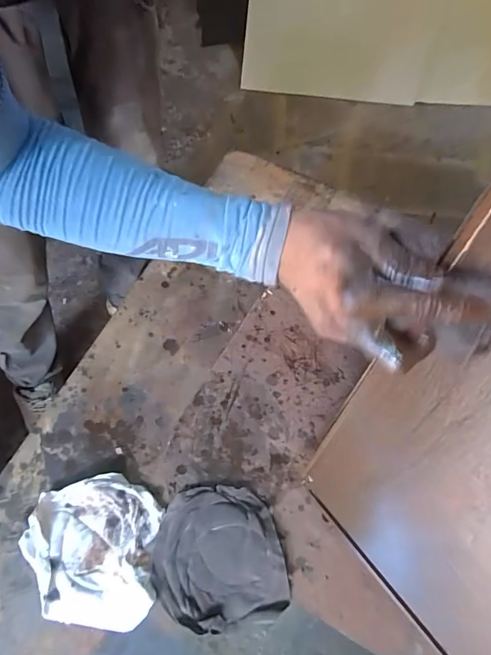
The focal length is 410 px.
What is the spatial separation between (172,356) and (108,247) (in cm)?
31.5

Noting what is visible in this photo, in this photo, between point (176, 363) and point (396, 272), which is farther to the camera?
point (176, 363)

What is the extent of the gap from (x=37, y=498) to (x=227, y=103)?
4.784ft

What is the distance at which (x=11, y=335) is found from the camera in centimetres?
73.6

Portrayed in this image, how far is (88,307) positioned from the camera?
1119 mm

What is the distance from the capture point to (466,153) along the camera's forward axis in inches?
61.41

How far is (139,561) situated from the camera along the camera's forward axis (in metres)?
0.482

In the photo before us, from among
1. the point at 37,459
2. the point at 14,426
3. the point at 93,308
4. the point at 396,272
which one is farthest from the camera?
the point at 93,308

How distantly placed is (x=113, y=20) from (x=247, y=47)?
117.2 centimetres

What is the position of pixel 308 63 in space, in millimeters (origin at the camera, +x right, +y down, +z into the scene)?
(216, -940, 1543)

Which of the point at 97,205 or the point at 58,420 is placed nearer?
the point at 97,205

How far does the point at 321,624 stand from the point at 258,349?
370mm

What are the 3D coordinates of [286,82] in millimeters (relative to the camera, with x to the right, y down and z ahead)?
(144, -893, 1567)

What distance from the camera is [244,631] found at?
47.1 centimetres

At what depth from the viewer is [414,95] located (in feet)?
5.239

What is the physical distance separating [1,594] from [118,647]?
0.159m

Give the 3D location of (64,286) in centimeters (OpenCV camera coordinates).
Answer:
(-51.4, -11.4, 112.0)

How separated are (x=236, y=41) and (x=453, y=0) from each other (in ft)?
2.378

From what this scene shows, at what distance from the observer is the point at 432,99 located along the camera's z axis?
1.600m

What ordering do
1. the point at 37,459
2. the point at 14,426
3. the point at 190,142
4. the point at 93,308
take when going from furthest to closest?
the point at 190,142, the point at 93,308, the point at 14,426, the point at 37,459

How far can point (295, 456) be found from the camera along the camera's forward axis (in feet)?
1.879

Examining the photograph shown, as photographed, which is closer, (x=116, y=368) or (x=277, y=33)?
(x=116, y=368)

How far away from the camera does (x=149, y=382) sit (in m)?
0.600
